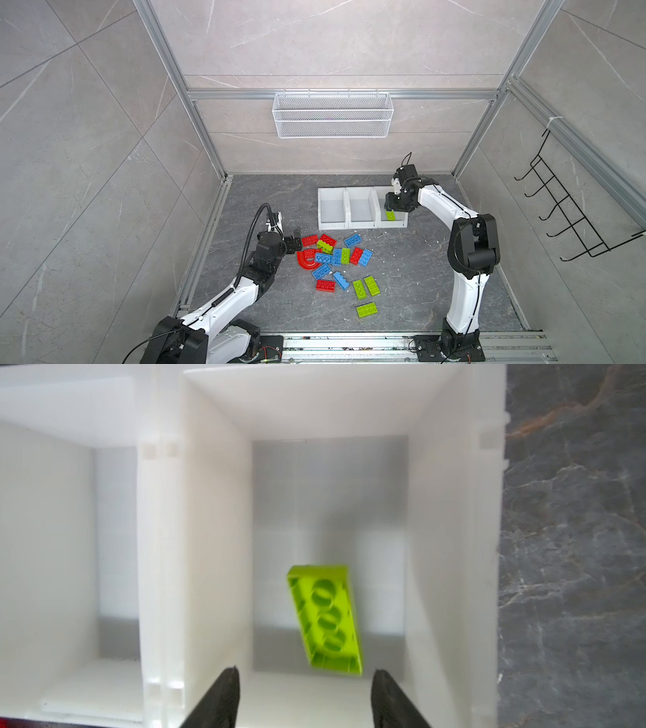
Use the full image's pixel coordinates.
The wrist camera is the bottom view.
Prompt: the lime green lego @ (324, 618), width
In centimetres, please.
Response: roughly 2.8 centimeters

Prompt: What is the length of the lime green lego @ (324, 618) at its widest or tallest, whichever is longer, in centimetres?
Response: I'd say 5.9 centimeters.

